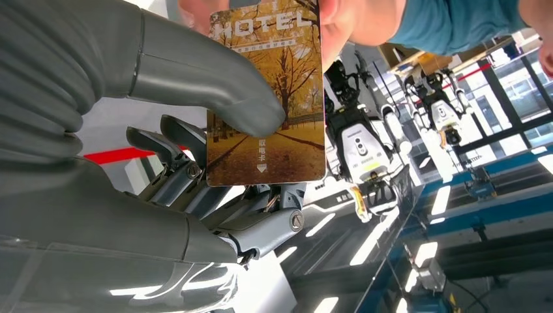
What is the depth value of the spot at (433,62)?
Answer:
Roughly 2.22 m
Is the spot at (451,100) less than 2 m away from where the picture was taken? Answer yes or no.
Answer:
No
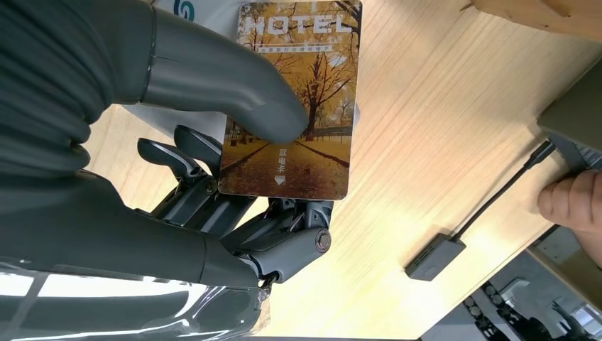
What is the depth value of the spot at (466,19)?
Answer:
Roughly 0.21 m
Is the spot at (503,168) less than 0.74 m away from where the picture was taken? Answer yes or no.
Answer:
Yes
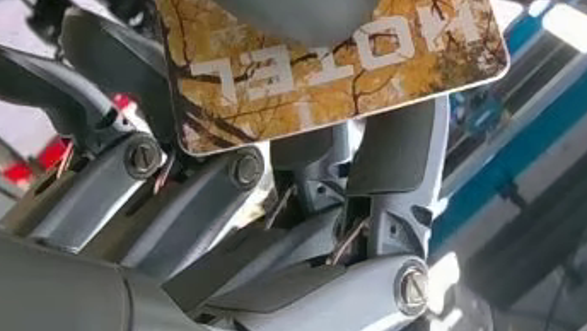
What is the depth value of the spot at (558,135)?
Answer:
Roughly 4.47 m
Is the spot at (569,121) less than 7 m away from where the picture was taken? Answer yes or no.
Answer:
Yes
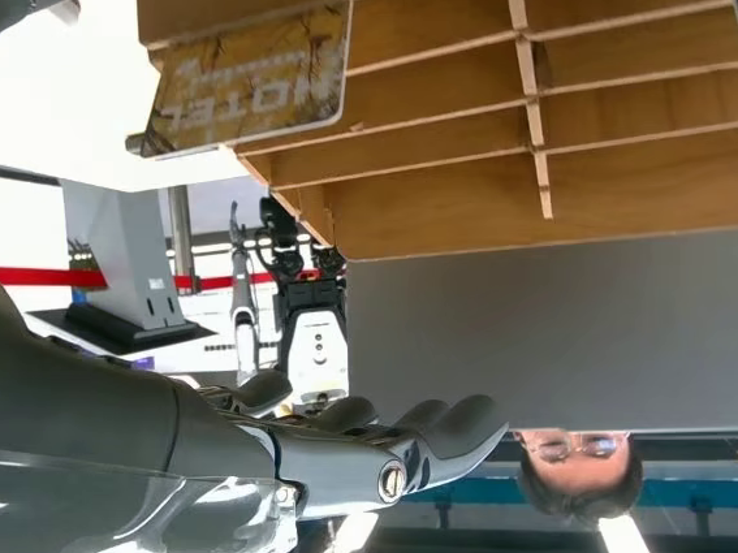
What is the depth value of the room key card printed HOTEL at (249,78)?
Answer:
Roughly 0.14 m
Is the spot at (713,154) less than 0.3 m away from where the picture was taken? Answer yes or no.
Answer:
Yes
